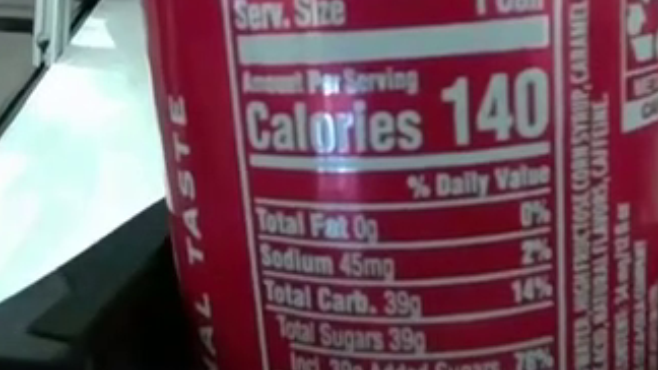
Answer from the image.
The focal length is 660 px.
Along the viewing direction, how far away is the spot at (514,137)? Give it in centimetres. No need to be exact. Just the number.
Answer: 6
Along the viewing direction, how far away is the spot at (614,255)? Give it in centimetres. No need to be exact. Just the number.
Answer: 7
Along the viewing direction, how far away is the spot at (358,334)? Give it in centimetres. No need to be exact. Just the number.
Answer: 7
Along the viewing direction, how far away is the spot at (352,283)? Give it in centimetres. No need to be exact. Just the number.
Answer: 7
